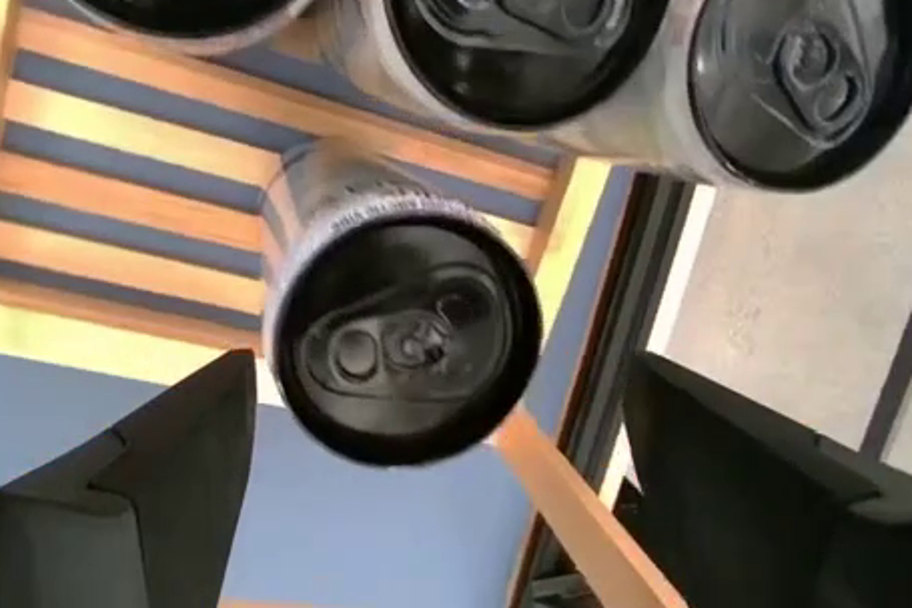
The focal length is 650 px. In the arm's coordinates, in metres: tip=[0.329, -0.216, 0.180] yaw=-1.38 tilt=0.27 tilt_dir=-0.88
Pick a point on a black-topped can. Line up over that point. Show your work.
Black-topped can: at (407, 332)
Going straight down, the gripper lands at: (426, 357)
Gap right in the picture ≈ -0.004 m
Gap up in the picture ≈ 0.006 m
Picture right, in the arm's axes = (cos(yaw), sin(yaw)) = (cos(-1.38), sin(-1.38)) = (0.190, -0.982)
Picture up, in the arm's axes = (-sin(yaw), cos(yaw)) = (0.982, 0.190)
Move = gap right · picture right + gap up · picture up = -0.004 · (0.190, -0.982) + 0.006 · (0.982, 0.190) = (0.005, 0.005) m
New position = tip + move = (0.329, -0.216) + (0.005, 0.005) = (0.334, -0.211) m
Distance to move = √(0.005² + 0.005²) = 0.007 m
Lined up before moving (within 0.02 m)? 0.007 < 0.02, so yes
